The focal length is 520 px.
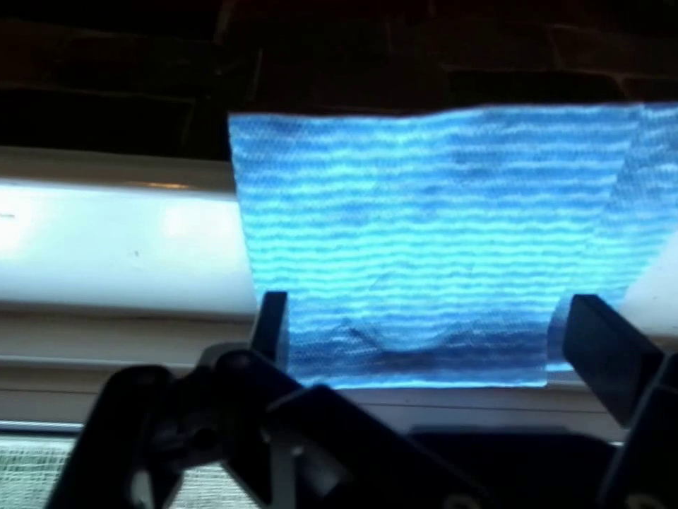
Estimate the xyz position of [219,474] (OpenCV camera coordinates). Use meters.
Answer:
(-0.061, 0.111, 0.260)

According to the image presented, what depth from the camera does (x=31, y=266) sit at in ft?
0.705

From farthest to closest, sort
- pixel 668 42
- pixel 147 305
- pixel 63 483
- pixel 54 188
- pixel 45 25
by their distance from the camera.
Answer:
pixel 668 42
pixel 45 25
pixel 147 305
pixel 54 188
pixel 63 483

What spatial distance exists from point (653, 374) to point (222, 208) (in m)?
0.141

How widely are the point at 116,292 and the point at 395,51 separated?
0.640 ft

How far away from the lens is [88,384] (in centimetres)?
24.7

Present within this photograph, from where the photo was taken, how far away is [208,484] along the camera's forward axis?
258mm

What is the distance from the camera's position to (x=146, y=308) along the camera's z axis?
0.242 metres

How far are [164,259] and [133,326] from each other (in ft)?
0.184

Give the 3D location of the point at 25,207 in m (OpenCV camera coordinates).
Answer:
(-0.115, -0.017, 0.187)

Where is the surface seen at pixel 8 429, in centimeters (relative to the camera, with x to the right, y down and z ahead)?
(-15.9, 8.4, 24.6)

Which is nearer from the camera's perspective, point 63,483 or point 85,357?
point 63,483

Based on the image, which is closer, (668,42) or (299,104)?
(299,104)

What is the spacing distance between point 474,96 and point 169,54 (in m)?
0.160

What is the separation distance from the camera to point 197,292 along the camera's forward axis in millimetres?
232

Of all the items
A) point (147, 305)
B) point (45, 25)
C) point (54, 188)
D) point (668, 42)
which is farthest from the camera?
point (668, 42)

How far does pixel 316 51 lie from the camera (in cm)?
28.2

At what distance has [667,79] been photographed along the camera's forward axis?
304mm

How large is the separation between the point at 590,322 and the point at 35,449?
0.259 m

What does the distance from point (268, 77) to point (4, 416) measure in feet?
0.679

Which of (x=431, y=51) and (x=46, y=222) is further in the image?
(x=431, y=51)

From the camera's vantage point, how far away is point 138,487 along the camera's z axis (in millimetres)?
80

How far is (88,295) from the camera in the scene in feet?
0.765
